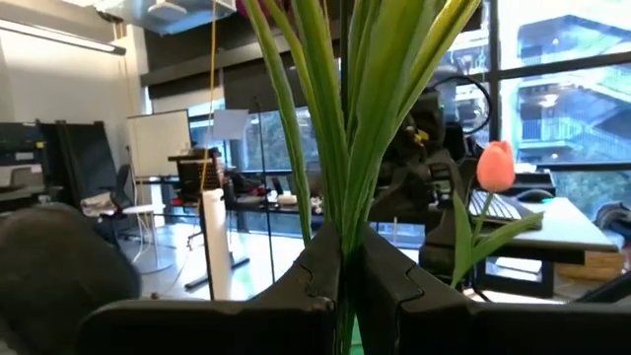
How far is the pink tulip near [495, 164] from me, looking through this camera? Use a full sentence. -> The range from the camera to the pink tulip near [495, 164] is 0.302 meters.
